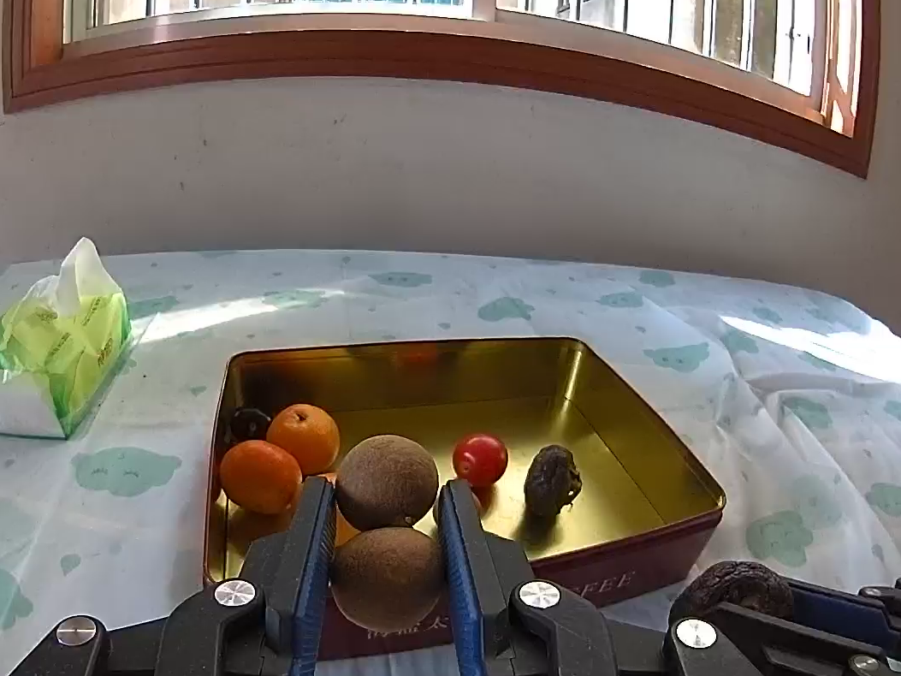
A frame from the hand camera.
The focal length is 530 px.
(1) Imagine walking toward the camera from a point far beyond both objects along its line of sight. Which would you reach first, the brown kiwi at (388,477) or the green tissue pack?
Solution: the green tissue pack
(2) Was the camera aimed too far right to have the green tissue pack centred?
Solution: yes
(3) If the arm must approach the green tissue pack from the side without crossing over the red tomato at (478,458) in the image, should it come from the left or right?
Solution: left
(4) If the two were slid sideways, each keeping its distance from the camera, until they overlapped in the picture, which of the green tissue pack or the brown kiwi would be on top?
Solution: the brown kiwi
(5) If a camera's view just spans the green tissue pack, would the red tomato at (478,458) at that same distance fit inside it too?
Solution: yes
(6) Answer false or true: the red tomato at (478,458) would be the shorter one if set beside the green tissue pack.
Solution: true
